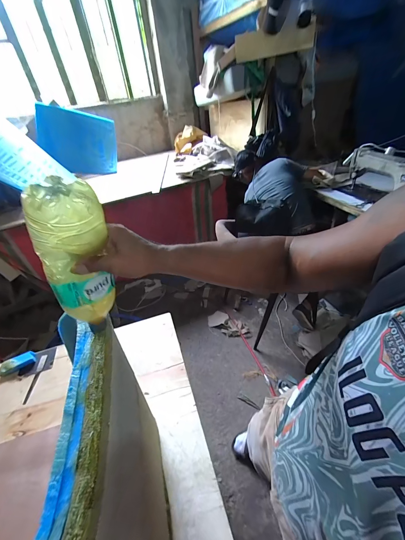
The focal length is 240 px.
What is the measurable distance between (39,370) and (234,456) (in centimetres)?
97.2

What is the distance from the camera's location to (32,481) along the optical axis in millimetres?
703

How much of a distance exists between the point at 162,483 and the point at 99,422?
0.499 meters

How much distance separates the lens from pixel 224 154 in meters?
2.148

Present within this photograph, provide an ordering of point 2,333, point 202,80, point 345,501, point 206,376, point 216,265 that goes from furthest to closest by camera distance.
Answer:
point 202,80, point 2,333, point 206,376, point 216,265, point 345,501

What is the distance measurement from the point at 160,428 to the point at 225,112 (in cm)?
236.2

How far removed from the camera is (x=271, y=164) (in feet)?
5.318

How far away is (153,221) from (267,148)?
1.084 m

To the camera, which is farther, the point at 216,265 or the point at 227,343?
the point at 227,343

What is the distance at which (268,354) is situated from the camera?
5.078ft

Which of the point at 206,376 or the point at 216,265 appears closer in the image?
the point at 216,265

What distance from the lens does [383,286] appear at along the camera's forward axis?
0.217 m

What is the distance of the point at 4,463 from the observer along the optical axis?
719mm

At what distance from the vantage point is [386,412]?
198 millimetres

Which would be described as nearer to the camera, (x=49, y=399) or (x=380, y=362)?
(x=380, y=362)

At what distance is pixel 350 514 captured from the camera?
0.780ft

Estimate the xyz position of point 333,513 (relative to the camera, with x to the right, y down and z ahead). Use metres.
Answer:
(0.139, 0.258, 0.254)

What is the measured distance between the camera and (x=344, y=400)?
244 mm

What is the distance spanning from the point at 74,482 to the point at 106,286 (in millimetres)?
240

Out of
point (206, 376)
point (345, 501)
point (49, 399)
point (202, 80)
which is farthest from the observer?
point (202, 80)

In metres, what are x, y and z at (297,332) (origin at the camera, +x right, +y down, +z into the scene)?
(0.665, 0.440, 1.680)

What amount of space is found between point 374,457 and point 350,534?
0.097 m

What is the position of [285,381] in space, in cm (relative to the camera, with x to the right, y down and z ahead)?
(48.0, 64.0, 137.8)
